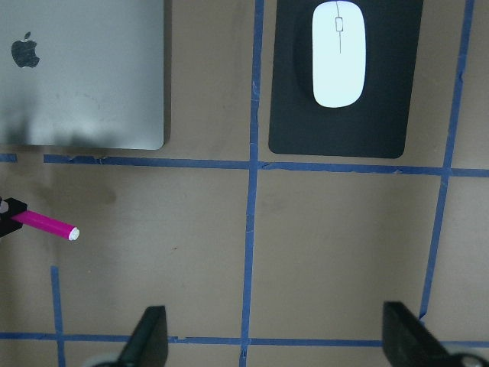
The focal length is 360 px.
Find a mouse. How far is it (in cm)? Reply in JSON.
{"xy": [338, 24], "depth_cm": 37.9}
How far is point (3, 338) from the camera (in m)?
0.47
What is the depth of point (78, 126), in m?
0.41
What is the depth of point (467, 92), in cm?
41.9
